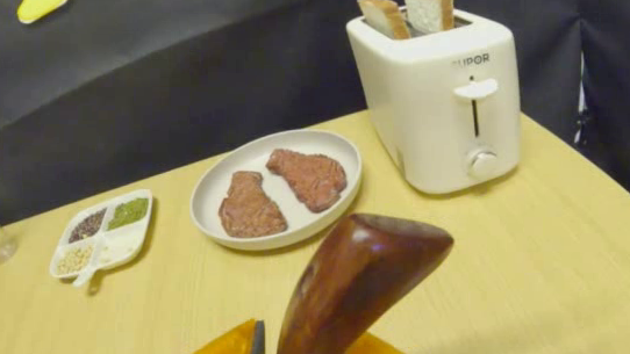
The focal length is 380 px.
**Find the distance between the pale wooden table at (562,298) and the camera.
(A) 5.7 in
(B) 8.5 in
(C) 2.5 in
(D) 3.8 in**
B

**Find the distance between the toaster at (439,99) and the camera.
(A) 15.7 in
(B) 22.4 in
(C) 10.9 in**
C

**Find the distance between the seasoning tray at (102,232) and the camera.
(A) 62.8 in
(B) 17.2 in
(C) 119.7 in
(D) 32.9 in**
B

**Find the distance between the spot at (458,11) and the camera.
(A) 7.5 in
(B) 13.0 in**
B

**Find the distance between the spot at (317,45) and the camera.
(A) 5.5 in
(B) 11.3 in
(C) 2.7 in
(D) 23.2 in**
D

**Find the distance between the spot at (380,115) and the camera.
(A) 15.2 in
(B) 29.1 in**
A

